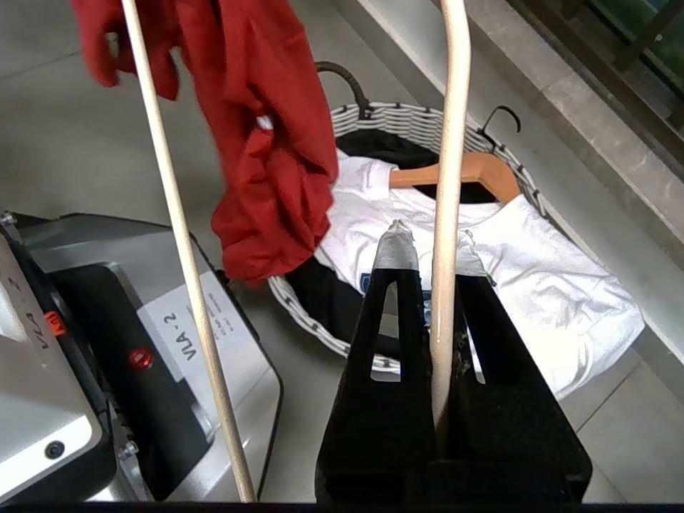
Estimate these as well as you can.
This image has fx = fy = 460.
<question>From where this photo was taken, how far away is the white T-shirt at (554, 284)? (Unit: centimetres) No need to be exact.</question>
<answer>about 46 centimetres</answer>
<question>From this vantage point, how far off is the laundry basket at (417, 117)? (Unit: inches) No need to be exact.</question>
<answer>about 25 inches</answer>
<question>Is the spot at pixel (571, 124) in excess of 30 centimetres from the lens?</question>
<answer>yes</answer>
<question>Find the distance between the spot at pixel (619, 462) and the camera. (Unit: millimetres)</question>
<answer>about 784 millimetres</answer>
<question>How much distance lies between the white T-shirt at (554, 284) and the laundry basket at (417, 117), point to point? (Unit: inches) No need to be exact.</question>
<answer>about 12 inches</answer>
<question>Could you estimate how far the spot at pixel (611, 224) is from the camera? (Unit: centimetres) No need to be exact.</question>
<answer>about 78 centimetres</answer>
